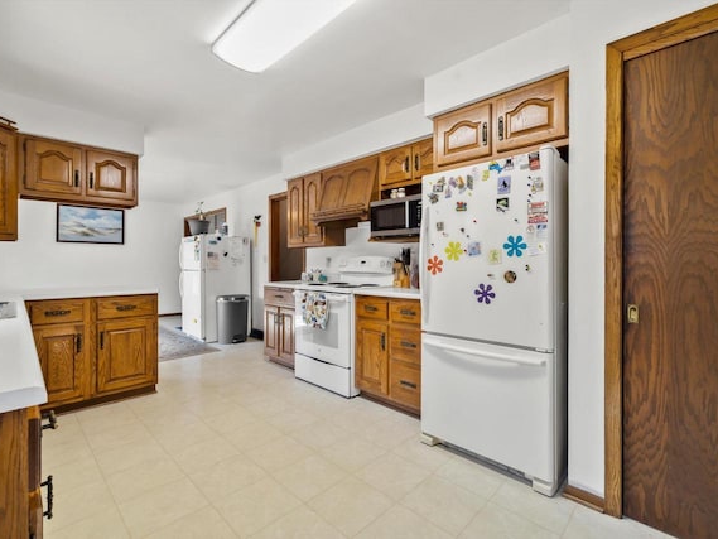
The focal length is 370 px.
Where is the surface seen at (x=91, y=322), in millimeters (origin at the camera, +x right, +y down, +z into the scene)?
(-2049, 407, 2892)

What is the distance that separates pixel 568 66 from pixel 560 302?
122 cm

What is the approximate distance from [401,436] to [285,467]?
2.54 ft

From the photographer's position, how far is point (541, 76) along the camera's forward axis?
1993 millimetres

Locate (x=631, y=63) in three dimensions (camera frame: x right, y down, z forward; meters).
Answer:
(1.19, -0.90, 1.60)

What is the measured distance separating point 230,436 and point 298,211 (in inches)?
96.5

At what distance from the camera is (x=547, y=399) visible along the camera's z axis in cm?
176

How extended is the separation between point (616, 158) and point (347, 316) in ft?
6.82

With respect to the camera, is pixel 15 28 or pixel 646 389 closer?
pixel 646 389

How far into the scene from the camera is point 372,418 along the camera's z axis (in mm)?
2688

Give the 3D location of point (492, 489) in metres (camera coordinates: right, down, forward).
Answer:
(0.67, 1.09, 1.84)

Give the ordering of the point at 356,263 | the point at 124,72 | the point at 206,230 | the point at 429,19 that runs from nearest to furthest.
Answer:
the point at 429,19, the point at 124,72, the point at 356,263, the point at 206,230

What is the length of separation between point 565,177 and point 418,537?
1822mm

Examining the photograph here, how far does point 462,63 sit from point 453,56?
96 millimetres

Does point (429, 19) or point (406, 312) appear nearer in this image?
point (429, 19)

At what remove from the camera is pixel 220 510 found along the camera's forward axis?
1.70m

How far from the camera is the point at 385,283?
3513mm

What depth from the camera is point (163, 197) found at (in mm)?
6820

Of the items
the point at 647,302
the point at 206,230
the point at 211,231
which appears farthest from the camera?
the point at 211,231

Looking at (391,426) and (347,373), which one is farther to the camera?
(347,373)

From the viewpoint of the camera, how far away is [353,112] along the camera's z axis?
3.10 m

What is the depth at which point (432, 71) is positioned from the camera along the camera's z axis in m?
2.43

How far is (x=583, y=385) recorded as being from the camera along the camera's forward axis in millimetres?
1724
